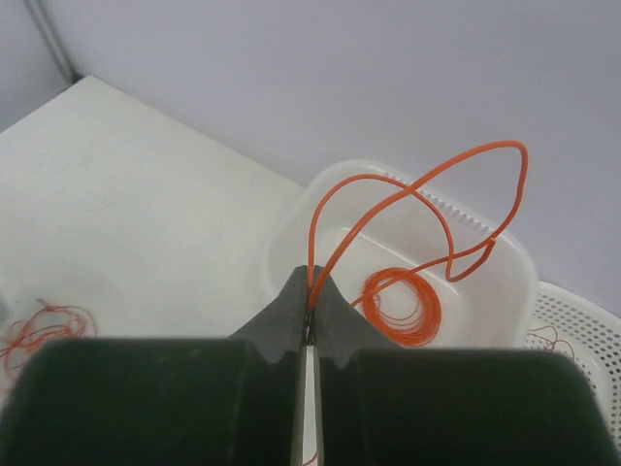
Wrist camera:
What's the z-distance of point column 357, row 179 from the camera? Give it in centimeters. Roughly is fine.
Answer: Depth: 59 cm.
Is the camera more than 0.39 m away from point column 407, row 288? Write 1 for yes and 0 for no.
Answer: 1
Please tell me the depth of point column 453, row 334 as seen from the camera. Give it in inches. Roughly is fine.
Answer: 24 in, roughly.
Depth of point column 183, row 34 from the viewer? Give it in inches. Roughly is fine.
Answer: I'd say 24 in.
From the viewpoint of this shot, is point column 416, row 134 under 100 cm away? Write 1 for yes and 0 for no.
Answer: 1
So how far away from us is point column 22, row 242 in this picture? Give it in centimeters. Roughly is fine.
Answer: Roughly 61 cm.
